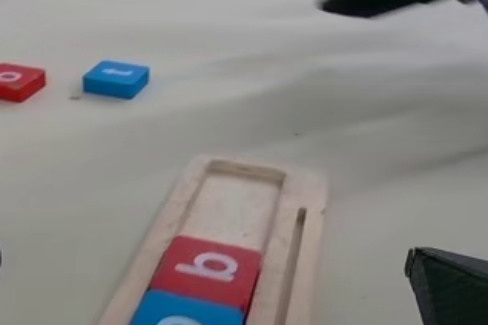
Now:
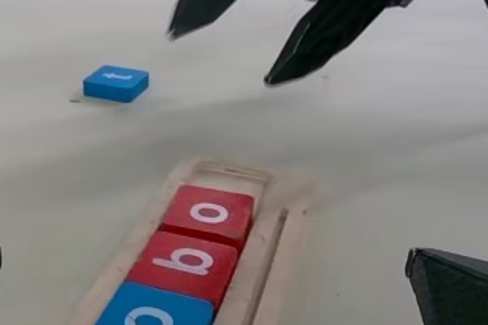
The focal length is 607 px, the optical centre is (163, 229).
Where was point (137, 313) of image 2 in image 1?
[166, 323]
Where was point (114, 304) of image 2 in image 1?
[140, 314]
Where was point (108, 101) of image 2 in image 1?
[109, 98]
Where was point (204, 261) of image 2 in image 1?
[228, 266]
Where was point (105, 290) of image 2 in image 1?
[128, 299]
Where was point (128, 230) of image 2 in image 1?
[143, 234]
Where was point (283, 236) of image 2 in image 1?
[303, 238]
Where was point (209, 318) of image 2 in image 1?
out of view
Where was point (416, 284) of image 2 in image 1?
on the gripper
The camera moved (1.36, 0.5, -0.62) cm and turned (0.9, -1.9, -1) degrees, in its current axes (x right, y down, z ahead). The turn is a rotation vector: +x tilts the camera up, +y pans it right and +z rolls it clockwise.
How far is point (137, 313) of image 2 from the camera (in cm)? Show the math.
In image 1: (166, 323)
Lens distortion: small
With the camera's turn undone = (166, 323) rotated by (-0.9, 1.9, 1) degrees = (184, 333)
Shift in x = 184 − 137 = 47 px
Pixels from centre = 184 − 163 = 21 px
Depth = (focal length × move right − pixels from centre × move ahead) ÷ shift = (607 × 1.36 − 21 × (-0.62)) ÷ 47 = (825.52 − (-13.02)) ÷ 47 = 838.54 ÷ 47 = 17.8 cm
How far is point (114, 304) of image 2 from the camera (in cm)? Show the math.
In image 1: (140, 314)
Lens distortion: small
With the camera's turn undone = (140, 314) rotated by (-0.9, 1.9, 1) degrees = (159, 323)
Shift in x = 159 − 114 = 45 px
Pixels from centre = 159 − 163 = -4 px
Depth = (focal length × move right − pixels from centre × move ahead) ÷ shift = (607 × 1.36 − (-4) × (-0.62)) ÷ 45 = (825.52 − 2.48) ÷ 45 = 823.04 ÷ 45 = 18.3 cm
